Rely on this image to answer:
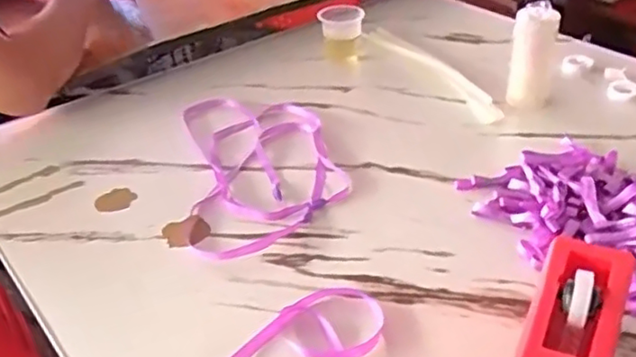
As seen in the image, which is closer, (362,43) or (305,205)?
(305,205)

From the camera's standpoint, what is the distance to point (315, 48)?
915 mm

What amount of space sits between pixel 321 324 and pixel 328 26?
0.521m

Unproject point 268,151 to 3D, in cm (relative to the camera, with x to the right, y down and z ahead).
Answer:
(-5.6, -3.0, 70.5)

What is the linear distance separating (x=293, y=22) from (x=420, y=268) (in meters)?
0.594

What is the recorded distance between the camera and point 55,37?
0.805 meters

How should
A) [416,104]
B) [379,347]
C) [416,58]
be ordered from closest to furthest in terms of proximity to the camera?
[379,347] → [416,104] → [416,58]

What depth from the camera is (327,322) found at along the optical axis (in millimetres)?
472

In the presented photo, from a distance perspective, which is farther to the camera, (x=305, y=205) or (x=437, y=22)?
(x=437, y=22)

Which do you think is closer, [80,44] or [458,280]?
[458,280]

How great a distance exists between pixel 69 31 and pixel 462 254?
22.79 inches

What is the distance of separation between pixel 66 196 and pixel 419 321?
1.318ft

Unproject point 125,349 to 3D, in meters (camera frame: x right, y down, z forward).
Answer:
(-0.179, 0.160, 0.568)

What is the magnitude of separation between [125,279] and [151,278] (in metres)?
0.027

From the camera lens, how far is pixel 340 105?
794 mm

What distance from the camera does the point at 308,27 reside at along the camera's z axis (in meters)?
0.999

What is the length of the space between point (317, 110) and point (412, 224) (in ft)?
0.820

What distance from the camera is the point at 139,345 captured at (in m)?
0.564

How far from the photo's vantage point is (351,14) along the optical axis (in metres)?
0.866

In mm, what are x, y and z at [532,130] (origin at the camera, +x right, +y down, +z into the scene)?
(254, -56, 720)

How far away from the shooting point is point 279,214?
0.593 m

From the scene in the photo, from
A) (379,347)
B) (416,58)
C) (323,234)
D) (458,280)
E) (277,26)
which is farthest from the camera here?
(277,26)

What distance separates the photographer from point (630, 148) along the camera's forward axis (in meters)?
0.674
